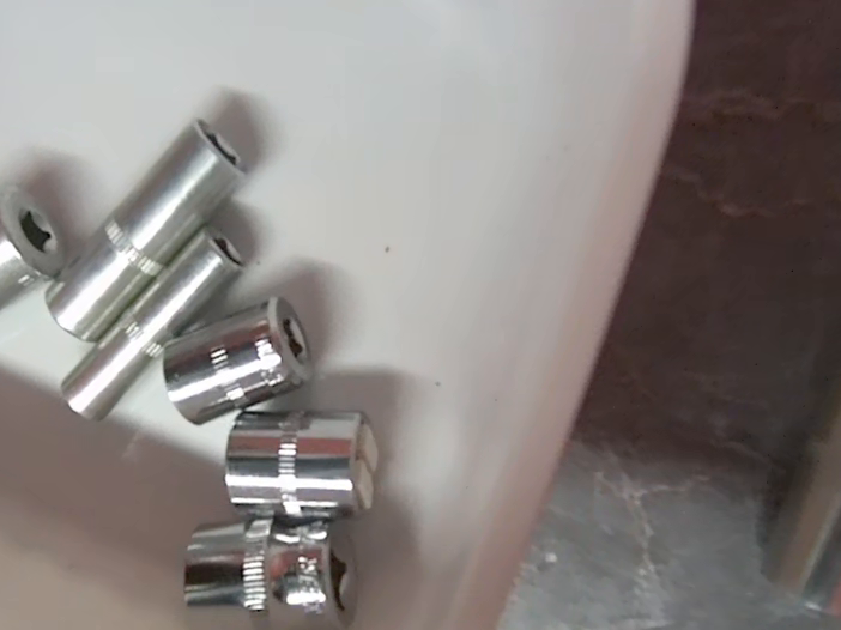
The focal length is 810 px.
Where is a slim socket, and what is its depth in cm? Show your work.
Location: (201, 272)
Opposite edges: (72, 409), (229, 242)
Size in pixels = √((229 - 72)² + (409 - 242)²) = 229 px
Physical size ≈ 5.0 cm
Distance from the camera = focal length × physical size / size in pixels = 810 × 5.0 / 229 = 17.7 cm
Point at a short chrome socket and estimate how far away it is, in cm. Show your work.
Location: (266, 571)
Opposite edges: (184, 586), (350, 574)
Size in pixels = √((350 - 184)² + (586 - 574)²) = 166 px
Physical size ≈ 3.4 cm
Distance from the camera = focal length × physical size / size in pixels = 810 × 3.4 / 166 = 16.6 cm
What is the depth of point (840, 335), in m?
0.142
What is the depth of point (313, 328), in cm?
16.9
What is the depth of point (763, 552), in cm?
15.0
